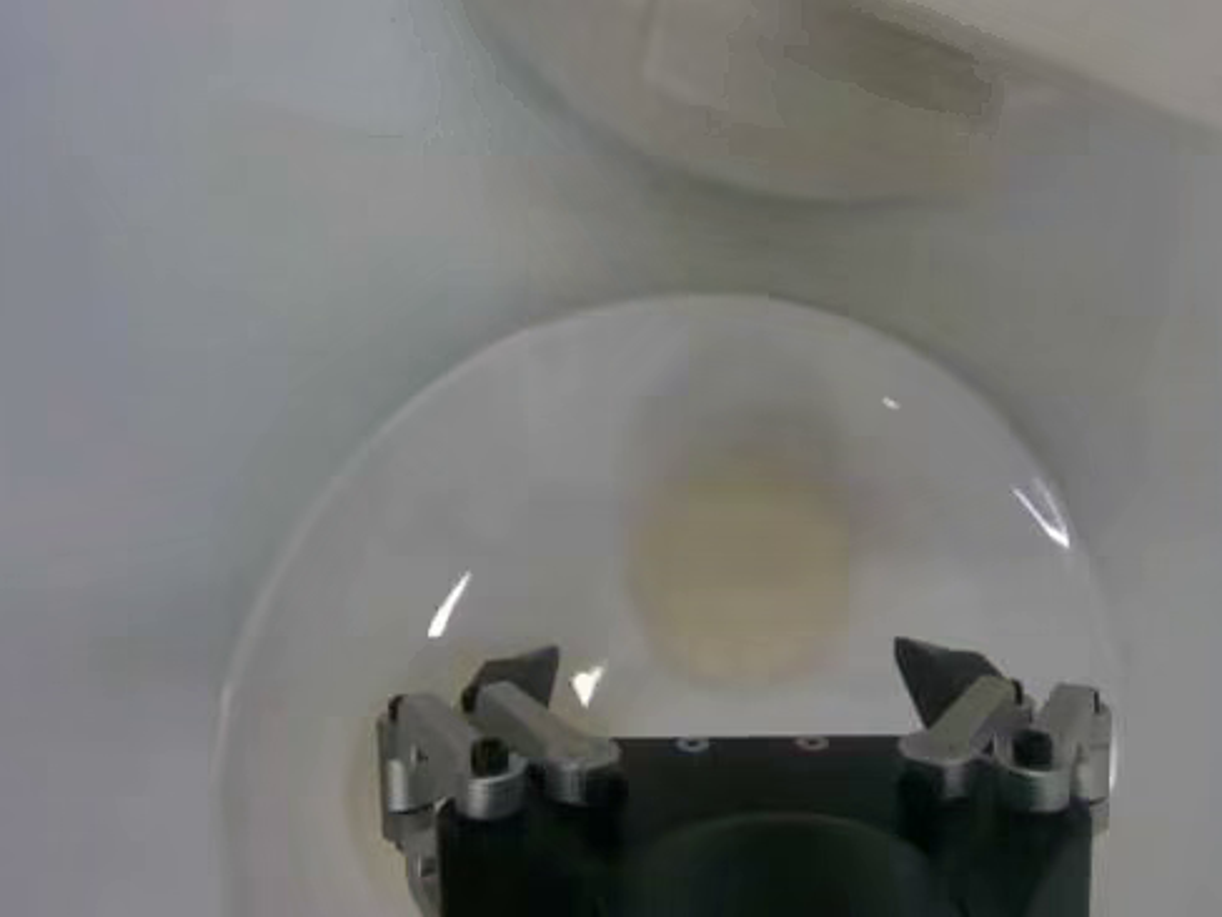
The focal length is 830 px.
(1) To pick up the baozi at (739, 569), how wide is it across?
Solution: 8.0 cm
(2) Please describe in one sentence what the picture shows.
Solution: A robotic gripper is positioned above a shiny round dish containing a blurry, rounded beige item, with part of another rounded object visible at the top of a pale surface.
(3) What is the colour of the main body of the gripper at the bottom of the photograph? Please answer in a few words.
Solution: Black
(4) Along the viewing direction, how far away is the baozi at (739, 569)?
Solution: 29.5 cm
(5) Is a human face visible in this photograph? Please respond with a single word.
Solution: No
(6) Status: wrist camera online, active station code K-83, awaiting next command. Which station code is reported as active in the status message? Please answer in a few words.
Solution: K-83
